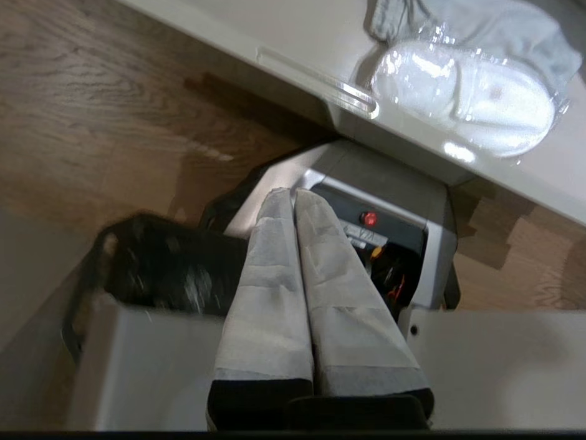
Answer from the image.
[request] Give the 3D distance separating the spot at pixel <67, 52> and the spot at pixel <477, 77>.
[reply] About 81.1 cm
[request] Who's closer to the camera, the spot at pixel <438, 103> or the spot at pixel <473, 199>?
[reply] The spot at pixel <438, 103>
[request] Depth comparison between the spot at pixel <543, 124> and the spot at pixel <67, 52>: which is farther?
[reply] The spot at pixel <67, 52>
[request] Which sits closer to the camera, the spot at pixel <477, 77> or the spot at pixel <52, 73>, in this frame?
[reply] The spot at pixel <477, 77>
